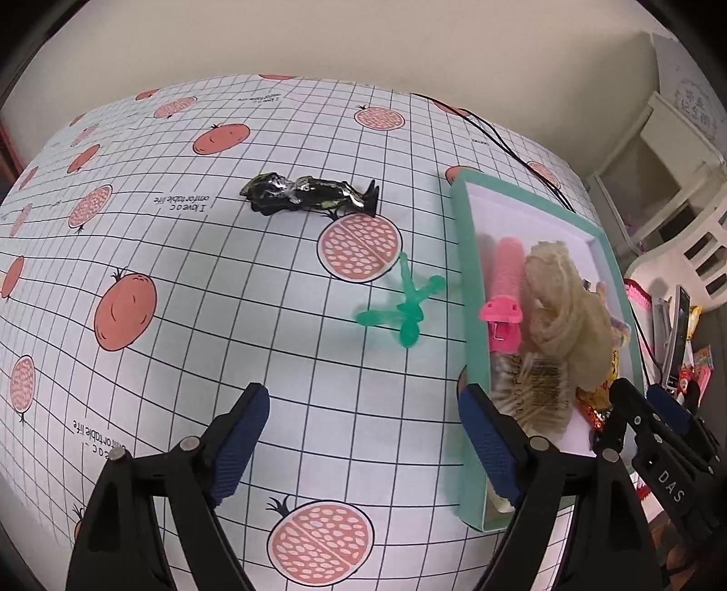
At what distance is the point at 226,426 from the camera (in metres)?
0.07

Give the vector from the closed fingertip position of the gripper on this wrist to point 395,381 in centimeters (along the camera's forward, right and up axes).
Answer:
(4.0, 2.1, -0.8)

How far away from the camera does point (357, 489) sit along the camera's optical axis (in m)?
0.14

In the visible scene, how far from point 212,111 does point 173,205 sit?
0.615 feet

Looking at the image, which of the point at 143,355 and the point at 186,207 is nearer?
the point at 143,355

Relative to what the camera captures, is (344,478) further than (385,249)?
No

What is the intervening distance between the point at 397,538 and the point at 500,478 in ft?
0.36

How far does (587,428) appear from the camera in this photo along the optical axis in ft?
0.57

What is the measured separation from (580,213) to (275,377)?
0.44m

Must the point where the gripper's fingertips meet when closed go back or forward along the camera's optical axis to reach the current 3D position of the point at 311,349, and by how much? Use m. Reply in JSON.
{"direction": "forward", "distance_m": 0.039}

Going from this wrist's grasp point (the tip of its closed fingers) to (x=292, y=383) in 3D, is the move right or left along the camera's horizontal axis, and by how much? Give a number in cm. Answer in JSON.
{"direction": "left", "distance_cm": 4.1}

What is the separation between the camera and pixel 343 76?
341mm

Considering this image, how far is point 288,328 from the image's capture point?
173mm

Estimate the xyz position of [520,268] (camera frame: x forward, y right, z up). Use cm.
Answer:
(17.8, 11.5, 3.2)

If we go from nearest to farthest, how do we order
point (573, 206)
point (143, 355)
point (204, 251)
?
1. point (143, 355)
2. point (204, 251)
3. point (573, 206)

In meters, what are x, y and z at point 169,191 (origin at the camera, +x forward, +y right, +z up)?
(0.201, -0.183, 0.115)

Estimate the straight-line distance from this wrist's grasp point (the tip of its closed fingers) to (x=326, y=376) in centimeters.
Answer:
4.1

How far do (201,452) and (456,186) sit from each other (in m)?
0.26

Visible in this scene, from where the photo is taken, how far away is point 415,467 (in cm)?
15.1

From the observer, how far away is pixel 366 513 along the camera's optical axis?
0.445 ft

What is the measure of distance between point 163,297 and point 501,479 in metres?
0.22

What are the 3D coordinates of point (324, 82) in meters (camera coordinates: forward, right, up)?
(0.316, -0.057, 0.351)

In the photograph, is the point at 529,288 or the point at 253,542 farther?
the point at 529,288

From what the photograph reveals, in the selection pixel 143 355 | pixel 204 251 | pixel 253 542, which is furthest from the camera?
pixel 204 251

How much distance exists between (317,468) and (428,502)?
0.241ft

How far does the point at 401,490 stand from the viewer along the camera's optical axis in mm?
144

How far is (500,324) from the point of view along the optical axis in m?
0.16
